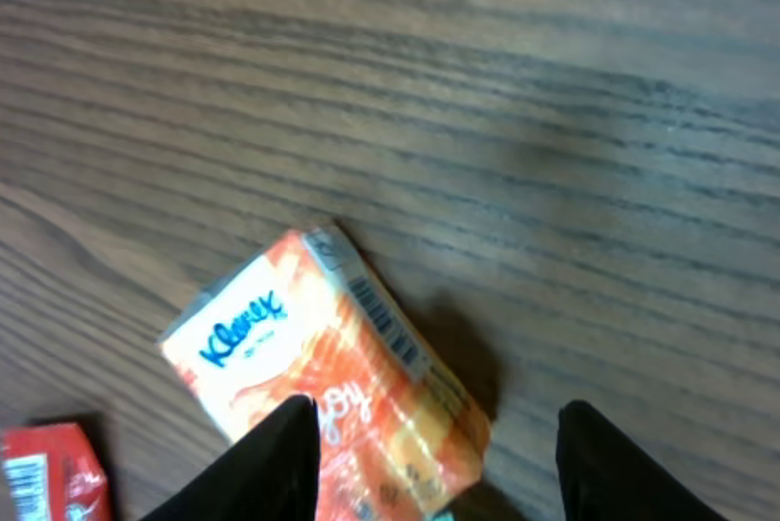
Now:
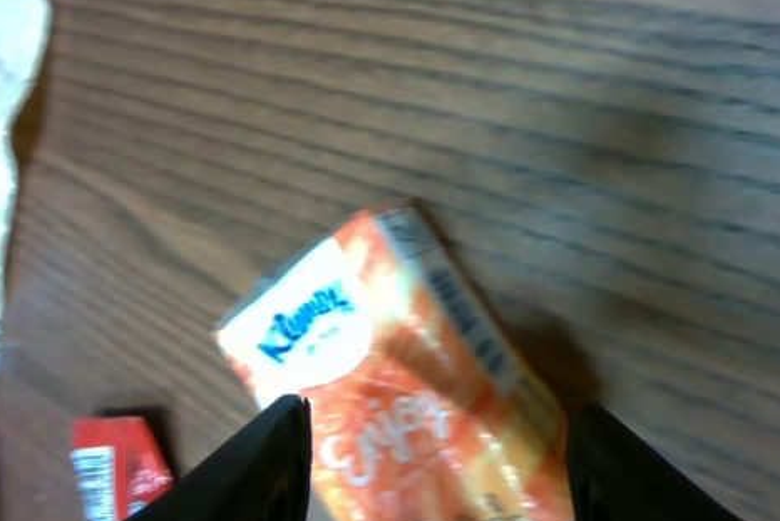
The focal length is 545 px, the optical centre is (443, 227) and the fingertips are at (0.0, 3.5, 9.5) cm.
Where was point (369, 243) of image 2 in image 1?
[297, 258]
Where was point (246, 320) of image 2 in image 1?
[189, 331]
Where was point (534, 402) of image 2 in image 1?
[443, 385]
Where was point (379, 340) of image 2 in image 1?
[309, 342]
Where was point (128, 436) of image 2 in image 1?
[61, 443]
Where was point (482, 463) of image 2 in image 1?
[400, 439]
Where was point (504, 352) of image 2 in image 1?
[417, 345]
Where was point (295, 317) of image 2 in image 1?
[233, 326]
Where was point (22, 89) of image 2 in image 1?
out of view
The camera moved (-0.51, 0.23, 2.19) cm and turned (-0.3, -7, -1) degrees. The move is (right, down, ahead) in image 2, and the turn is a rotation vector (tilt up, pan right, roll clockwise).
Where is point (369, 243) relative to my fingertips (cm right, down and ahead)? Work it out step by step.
In image 1: (297, 258)
Lens distortion: small
Without the rotation = (297, 258) rotated by (0.3, 7, 1) degrees = (366, 252)
Shift in y = 252 - 243 = 9 px, too small to triangulate
Estimated depth ≈ 11.5 cm
Right of the camera = (x - centre x) * depth / focal length = (369 - 443) * 11.5 / 545 = -1.6 cm
Down from the camera = (y - centre y) * depth / focal length = (243 - 227) * 11.5 / 545 = 0.3 cm
Offset = (right, down, depth) - fingertips = (-1.6, 0.3, 11.5) - (0.0, 3.5, 9.5) = (-1.6, -3.2, 2.0) cm
Between the fingers? no
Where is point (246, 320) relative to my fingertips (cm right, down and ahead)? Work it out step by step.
In image 1: (189, 331)
Lens distortion: small, but there's too little parallax to triangulate reliably
Estimated depth ≈ 12.3 cm
Right of the camera = (x - centre x) * depth / focal length = (246 - 443) * 12.3 / 545 = -4.4 cm
Down from the camera = (y - centre y) * depth / focal length = (320 - 227) * 12.3 / 545 = 2.1 cm
Offset = (right, down, depth) - fingertips = (-4.4, 2.1, 12.3) - (0.0, 3.5, 9.5) = (-4.4, -1.4, 2.8) cm
Between the fingers? no
